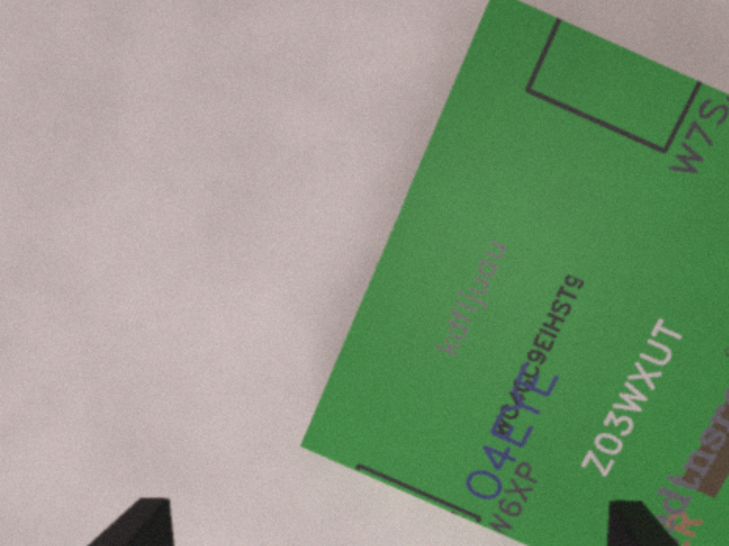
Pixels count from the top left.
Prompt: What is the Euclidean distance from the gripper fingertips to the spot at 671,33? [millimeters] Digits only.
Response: 181

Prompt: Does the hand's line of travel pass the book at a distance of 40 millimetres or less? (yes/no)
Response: No.

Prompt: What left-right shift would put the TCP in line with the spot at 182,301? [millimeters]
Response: 83 left

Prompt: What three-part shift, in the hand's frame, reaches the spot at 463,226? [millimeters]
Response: 19 right / 61 up / 79 forward

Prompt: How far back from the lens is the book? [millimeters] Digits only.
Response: 199

